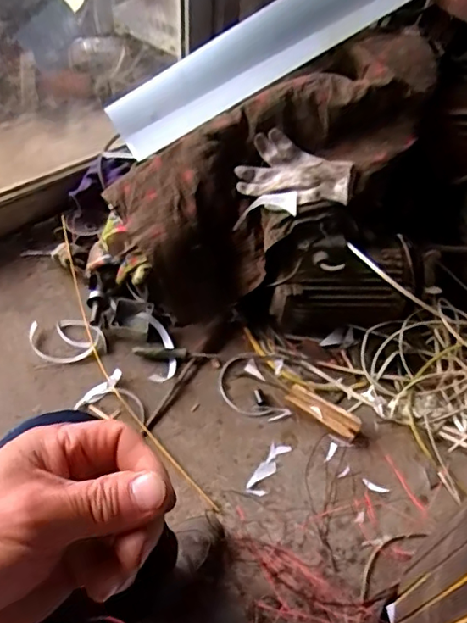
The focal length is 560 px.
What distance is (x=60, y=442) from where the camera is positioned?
10.07 inches

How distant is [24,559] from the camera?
21.7cm

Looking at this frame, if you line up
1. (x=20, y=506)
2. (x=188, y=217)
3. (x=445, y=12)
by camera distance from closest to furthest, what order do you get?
(x=20, y=506), (x=188, y=217), (x=445, y=12)

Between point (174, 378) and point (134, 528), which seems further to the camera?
point (174, 378)

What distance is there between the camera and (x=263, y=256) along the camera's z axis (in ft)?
3.24

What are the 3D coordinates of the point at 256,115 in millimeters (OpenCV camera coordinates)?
(37, -326, 949)

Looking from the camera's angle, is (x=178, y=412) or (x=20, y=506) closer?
(x=20, y=506)

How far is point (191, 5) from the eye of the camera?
1.10 m

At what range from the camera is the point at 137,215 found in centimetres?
94.1

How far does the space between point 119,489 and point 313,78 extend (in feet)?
2.85

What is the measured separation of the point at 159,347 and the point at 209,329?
0.330 feet

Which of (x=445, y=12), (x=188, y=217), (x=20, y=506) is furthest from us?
(x=445, y=12)

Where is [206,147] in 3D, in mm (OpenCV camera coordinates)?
(-46, -274, 947)

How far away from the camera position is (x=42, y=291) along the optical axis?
1.11 m

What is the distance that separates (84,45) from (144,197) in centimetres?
87.7

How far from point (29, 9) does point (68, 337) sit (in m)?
0.63

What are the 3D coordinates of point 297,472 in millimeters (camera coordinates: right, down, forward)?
(105, 264, 916)

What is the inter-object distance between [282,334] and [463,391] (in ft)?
1.10

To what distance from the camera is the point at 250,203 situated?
963mm

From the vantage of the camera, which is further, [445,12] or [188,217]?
[445,12]

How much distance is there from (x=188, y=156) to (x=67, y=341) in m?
0.40

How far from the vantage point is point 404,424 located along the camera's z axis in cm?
97.0

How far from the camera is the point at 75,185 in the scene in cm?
116.6
